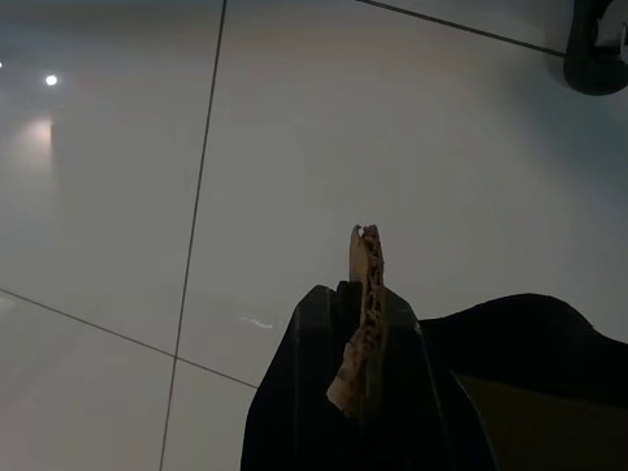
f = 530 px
How far back from the lens is the small brown scrap @ (x=371, y=305) in cm? Number only. -> 8.2
How far back from the lens is the spot at (x=453, y=190) in cm? Number only. -> 58.9
How far back from the lens is the spot at (x=418, y=212) in cm? Number only. -> 60.9
How far back from the lens is the spot at (x=198, y=285) in cm? Number only. -> 75.9
How far back from the lens is the spot at (x=410, y=338) in cm? Number only. -> 7.9
How far back from the lens is the spot at (x=255, y=182) in cm? Number only. -> 65.0
